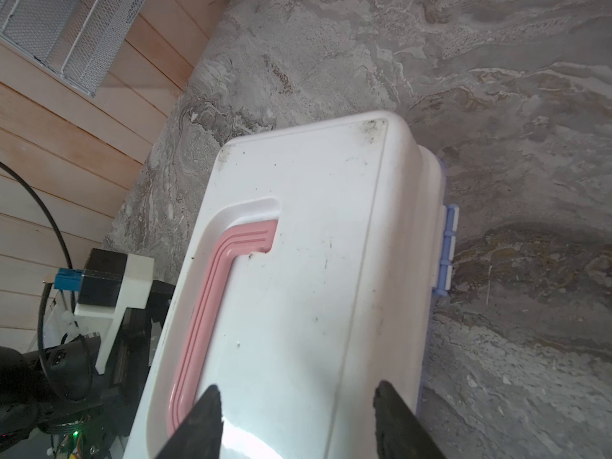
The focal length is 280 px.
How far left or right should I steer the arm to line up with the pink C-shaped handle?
Left: 2.4 cm

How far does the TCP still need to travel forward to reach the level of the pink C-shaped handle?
8.9 cm

